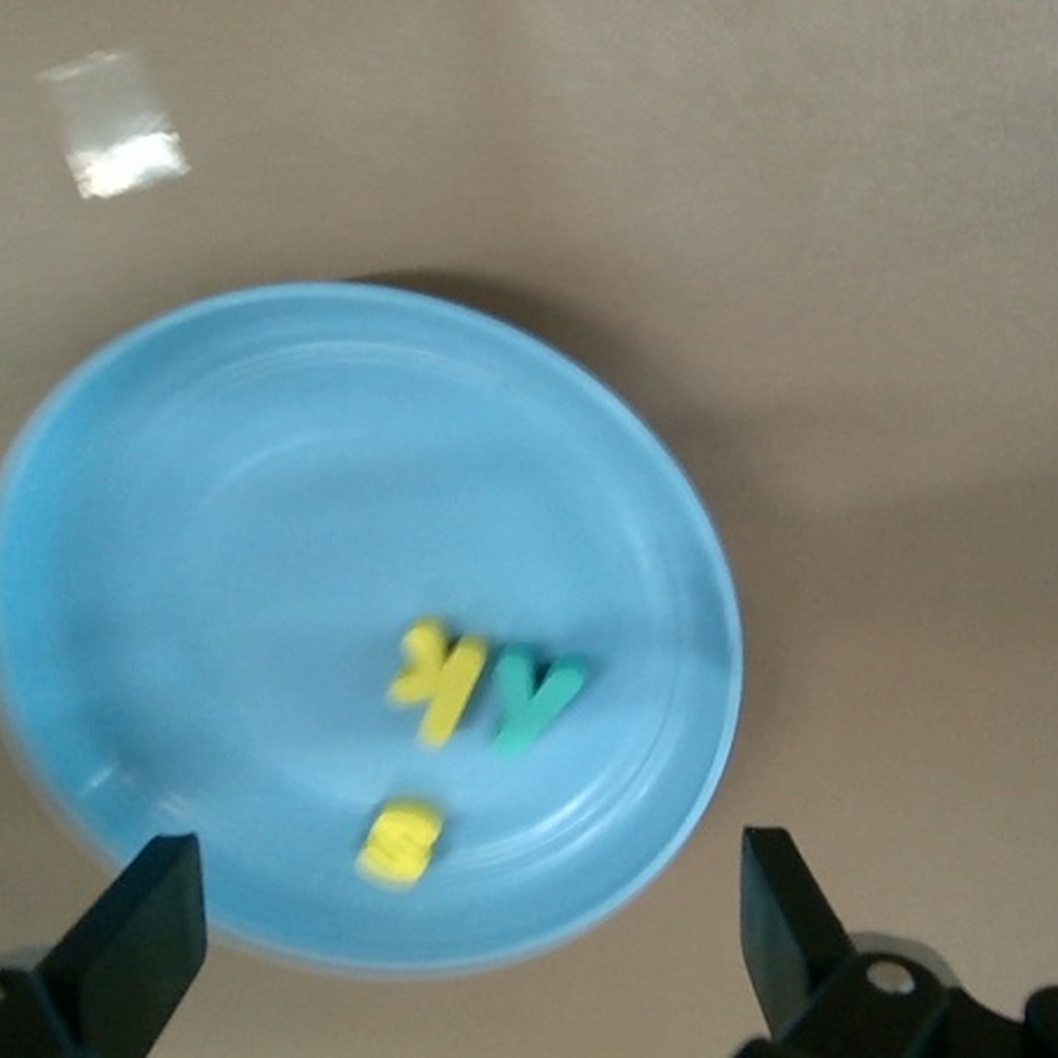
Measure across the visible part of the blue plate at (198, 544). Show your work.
Physical span ≈ 19.5 cm
Edge pixels: (31, 416), (692, 831)
Span in pixels = √((692 - 31)² + (831 - 416)²) = 780 px
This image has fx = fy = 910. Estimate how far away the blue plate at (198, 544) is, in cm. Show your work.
Distance from the camera = focal length × physical span / span in pixels = 910 × 19.5 / 780 = 22.8 cm
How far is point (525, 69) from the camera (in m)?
0.207
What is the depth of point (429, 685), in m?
0.248
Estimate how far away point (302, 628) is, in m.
0.251
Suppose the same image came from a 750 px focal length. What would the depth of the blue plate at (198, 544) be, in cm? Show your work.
Distance from the camera = focal length × physical span / span in pixels = 750 × 19.5 / 780 = 18.8 cm
